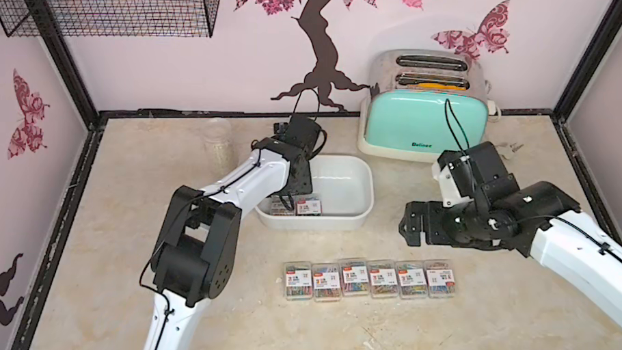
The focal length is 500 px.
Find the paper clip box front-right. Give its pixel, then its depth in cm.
(441, 283), 92.8 cm
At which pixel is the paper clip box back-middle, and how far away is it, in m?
(413, 274), 0.932 m
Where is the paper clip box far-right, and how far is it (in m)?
(354, 273), 0.935 m
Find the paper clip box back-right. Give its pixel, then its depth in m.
(384, 275), 0.932 m
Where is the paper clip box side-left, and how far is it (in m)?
(327, 277), 0.930 m
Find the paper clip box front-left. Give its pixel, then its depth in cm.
(298, 276), 93.0 cm
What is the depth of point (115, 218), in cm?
105.3
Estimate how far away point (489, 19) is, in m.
1.09
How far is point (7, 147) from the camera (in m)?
0.94
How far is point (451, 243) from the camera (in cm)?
72.9
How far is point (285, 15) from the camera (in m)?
1.08
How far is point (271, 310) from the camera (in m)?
0.92
